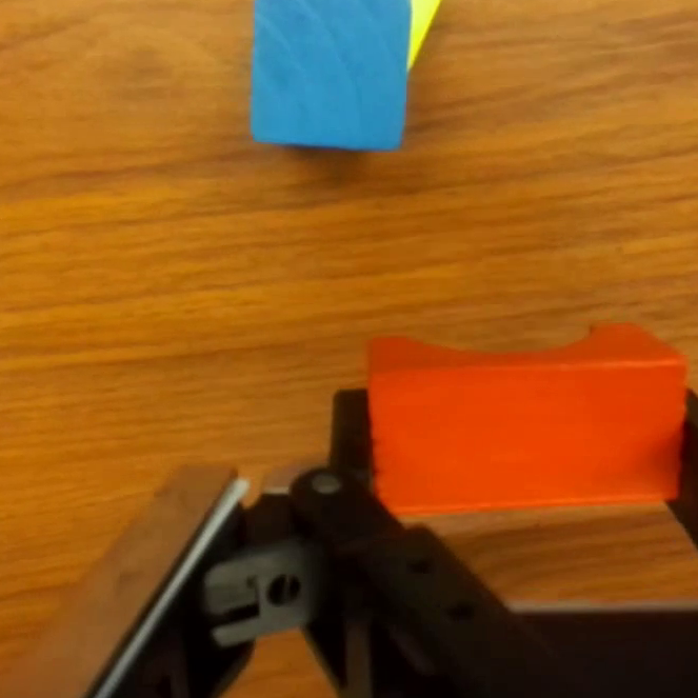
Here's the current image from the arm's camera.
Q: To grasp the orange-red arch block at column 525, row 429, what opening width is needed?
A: 30 mm
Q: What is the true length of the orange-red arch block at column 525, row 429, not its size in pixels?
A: 59 mm
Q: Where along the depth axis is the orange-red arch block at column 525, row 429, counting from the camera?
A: 145 mm
